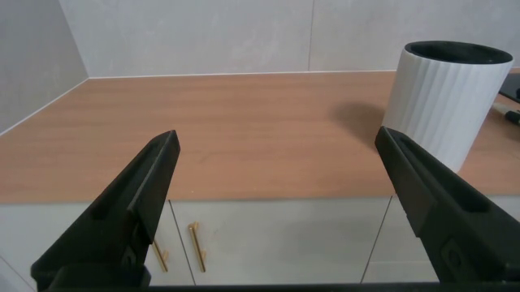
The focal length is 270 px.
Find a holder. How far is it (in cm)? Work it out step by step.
Location: (447, 96)
Endpoints: (397, 70), (487, 115)
Size in the image = √((487 − 397)² + (115 − 70)²) = 101 px
True size ≈ 15.5 cm
Distance from the camera = focal length × true size ÷ size in the image = 270 × 15.5 ÷ 101 = 41.4 cm
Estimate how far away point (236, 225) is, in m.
0.51
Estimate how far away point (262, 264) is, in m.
0.60
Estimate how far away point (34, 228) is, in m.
0.50
